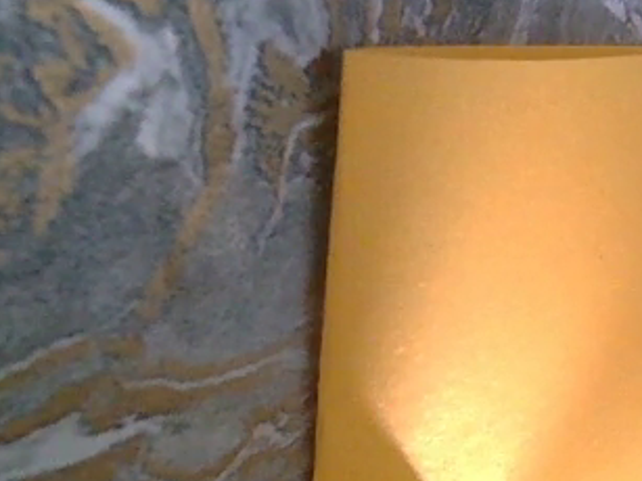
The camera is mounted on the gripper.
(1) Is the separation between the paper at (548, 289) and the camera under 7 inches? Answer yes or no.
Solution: Yes.
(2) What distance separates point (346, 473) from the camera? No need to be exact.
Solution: About 3 inches.
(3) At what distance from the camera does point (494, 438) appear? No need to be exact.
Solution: About 3 inches.
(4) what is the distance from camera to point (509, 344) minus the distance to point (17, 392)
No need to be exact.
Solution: About 1 inch.
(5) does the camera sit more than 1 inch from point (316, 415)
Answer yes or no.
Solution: Yes.
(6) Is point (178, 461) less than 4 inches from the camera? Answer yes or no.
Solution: Yes.
